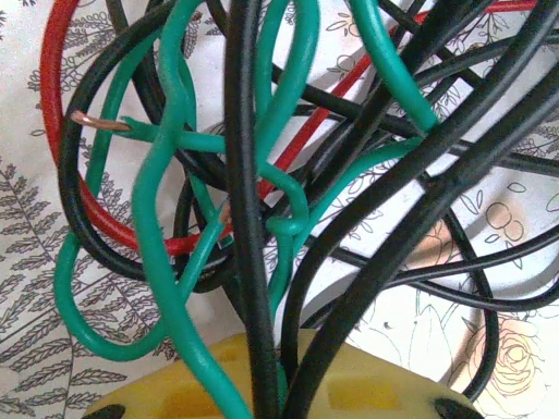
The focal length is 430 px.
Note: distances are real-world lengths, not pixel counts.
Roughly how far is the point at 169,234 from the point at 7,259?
3.6 centimetres

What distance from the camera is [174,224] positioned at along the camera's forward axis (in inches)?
4.04

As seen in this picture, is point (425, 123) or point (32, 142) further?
point (32, 142)

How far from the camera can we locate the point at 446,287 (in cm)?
11.4

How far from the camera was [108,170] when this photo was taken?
10.3 centimetres

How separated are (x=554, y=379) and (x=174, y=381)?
0.106 metres

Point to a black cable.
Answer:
[247, 179]

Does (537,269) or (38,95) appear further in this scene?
(537,269)

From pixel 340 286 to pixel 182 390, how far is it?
0.052 m

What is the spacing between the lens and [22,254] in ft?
0.311

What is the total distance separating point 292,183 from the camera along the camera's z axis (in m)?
0.083

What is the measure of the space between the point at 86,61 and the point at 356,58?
7.6cm

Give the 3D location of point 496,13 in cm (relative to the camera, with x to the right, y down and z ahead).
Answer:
(7.4, -6.7, 14.4)

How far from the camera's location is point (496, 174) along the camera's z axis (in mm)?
129

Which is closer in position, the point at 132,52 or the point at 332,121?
the point at 132,52

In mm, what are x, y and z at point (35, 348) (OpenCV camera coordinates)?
(-53, 30, 92)

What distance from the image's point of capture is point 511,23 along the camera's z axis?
0.475 feet

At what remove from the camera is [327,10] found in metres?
0.128

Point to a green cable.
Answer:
(147, 223)
